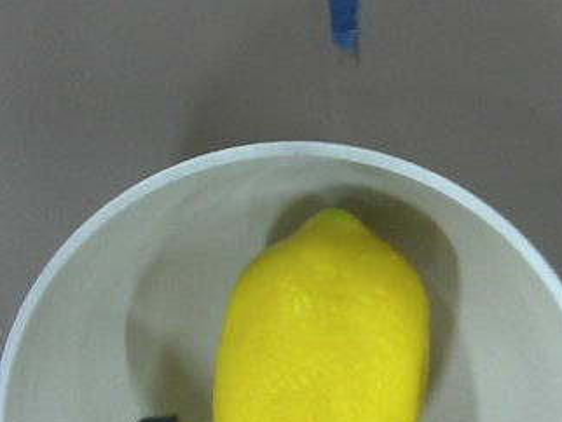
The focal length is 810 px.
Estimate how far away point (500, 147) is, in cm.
25.7
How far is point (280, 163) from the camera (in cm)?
20.0
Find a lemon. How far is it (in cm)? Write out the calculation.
Location: (320, 381)
Edge pixels: (217, 359), (421, 397)
Apparent size = √((421 − 217)² + (397 − 359)²) = 208 px
Actual size ≈ 5.5 cm
Distance from the camera = focal length × actual size / apparent size = 810 × 5.5 / 208 = 21.4 cm
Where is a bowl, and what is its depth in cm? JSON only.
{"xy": [114, 333], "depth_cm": 23.6}
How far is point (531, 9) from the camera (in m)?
0.253
